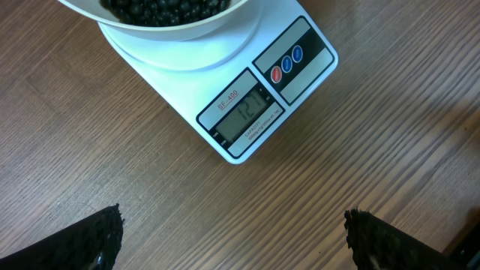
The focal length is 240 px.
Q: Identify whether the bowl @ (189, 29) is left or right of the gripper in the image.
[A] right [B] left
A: B
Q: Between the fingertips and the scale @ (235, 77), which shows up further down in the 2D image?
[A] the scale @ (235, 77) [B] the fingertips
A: B
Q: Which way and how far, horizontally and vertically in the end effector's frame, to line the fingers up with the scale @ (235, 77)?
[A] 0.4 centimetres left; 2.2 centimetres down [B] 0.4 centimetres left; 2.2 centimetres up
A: B
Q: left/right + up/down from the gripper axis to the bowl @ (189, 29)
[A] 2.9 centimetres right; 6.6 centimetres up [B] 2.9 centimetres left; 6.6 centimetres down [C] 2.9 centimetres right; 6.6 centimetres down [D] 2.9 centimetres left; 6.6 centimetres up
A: D
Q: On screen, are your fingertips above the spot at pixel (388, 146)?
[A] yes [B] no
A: B
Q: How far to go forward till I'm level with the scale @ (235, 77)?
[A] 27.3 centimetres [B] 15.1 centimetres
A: B
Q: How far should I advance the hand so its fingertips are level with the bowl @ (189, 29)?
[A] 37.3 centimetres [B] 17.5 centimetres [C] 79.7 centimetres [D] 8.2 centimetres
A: D
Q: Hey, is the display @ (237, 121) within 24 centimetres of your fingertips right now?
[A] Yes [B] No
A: A
